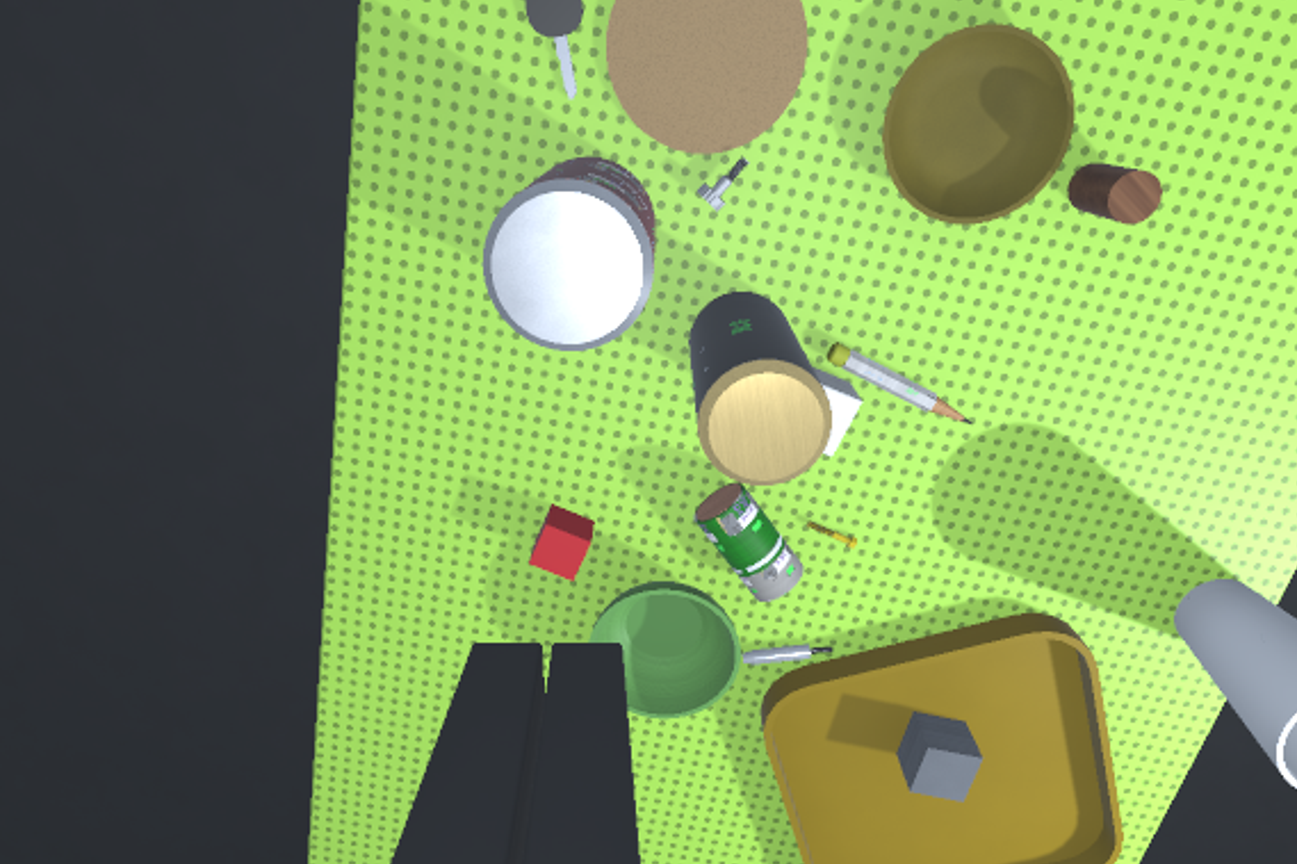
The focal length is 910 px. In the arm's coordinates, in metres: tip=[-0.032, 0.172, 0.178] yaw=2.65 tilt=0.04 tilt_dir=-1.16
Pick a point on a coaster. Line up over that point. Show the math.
Coaster: pixel (707, 42)
Spot straight below the gripper: (626, 269)
Offset right in the picture: about 0.034 m
Offset up in the picture: about 0.083 m
Picture right, in the arm's axes = (cos(yaw), sin(yaw)) = (cos(2.65), sin(2.65)) = (-0.882, 0.472)
Picture up, in the arm's axes = (-sin(yaw), cos(yaw)) = (-0.472, -0.882)
Move = offset right * picture right + offset up * picture up = 0.034 * (-0.882, 0.472) + 0.083 * (-0.472, -0.882) = (-0.069, -0.057) m
Target = tip + move = (-0.032, 0.172) + (-0.069, -0.057) = (-0.101, 0.115) m
Distance to move = sqrt((-0.069)^2 + (-0.057)^2) = 0.089 m
Already lined up (within 0.02 m)? 0.089 >= 0.02, so no
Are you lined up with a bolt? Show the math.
Bolt: pixel (721, 185)
Spot straight below the gripper: (626, 269)
Offset right in the picture: about 0.042 m
Offset up in the picture: about 0.019 m
Picture right, in the arm's axes = (cos(yaw), sin(yaw)) = (cos(2.65), sin(2.65)) = (-0.882, 0.472)
Picture up, in the arm's axes = (-sin(yaw), cos(yaw)) = (-0.472, -0.882)
Move = offset right * picture right + offset up * picture up = 0.042 * (-0.882, 0.472) + 0.019 * (-0.472, -0.882) = (-0.046, 0.003) m
Target = tip + move = (-0.032, 0.172) + (-0.046, 0.003) = (-0.078, 0.175) m
Distance to move = sqrt((-0.046)^2 + 0.003^2) = 0.046 m
Lined up (within 0.02 m)? 0.046 >= 0.02, so no
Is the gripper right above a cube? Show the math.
Cube: pixel (561, 543)
Spot straight below the gripper: (626, 269)
Offset right in the picture: about -0.038 m
Offset up in the picture: about -0.168 m
Picture right, in the arm's axes = (cos(yaw), sin(yaw)) = (cos(2.65), sin(2.65)) = (-0.882, 0.472)
Picture up, in the arm's axes = (-sin(yaw), cos(yaw)) = (-0.472, -0.882)
Move = offset right * picture right + offset up * picture up = -0.038 * (-0.882, 0.472) + (-0.168) * (-0.472, -0.882) = (0.113, 0.130) m
Target = tip + move = (-0.032, 0.172) + (0.113, 0.130) = (0.081, 0.302) m
Distance to move = sqrt(0.113^2 + 0.130^2) = 0.172 m
Lined up (within 0.02 m)? 0.172 >= 0.02, so no
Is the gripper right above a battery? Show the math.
Battery: pixel (748, 541)
Spot straight below the gripper: (626, 269)
Offset right in the picture: about 0.063 m
Offset up in the picture: about -0.162 m
Picture right, in the arm's axes = (cos(yaw), sin(yaw)) = (cos(2.65), sin(2.65)) = (-0.882, 0.472)
Picture up, in the arm's axes = (-sin(yaw), cos(yaw)) = (-0.472, -0.882)
Move = offset right * picture right + offset up * picture up = 0.063 * (-0.882, 0.472) + (-0.162) * (-0.472, -0.882) = (0.021, 0.173) m
Target = tip + move = (-0.032, 0.172) + (0.021, 0.173) = (-0.011, 0.345) m
Distance to move = sqrt(0.021^2 + 0.173^2) = 0.174 m
Lined up (within 0.02 m)? 0.174 >= 0.02, so no
